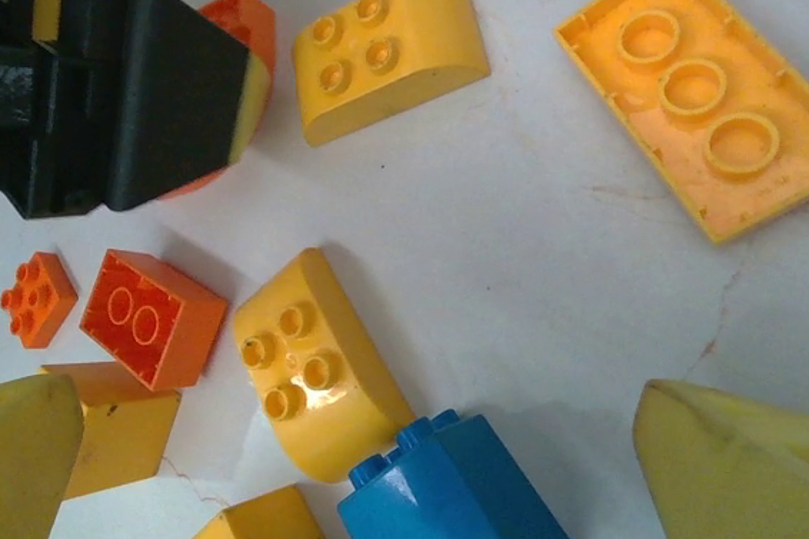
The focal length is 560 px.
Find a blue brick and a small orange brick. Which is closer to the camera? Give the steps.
Blue brick: at (453, 498), depth ≈ 11.5 cm
Small orange brick: at (39, 298), depth ≈ 24.1 cm
Compare the depths: 11.5 < 24.1
Answer: blue brick
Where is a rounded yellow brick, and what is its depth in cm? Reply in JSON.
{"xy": [318, 362], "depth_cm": 15.2}
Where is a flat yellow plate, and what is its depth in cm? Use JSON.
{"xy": [688, 90], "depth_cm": 12.6}
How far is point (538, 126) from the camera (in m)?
0.152
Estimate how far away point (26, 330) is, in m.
0.244
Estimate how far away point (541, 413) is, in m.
0.138
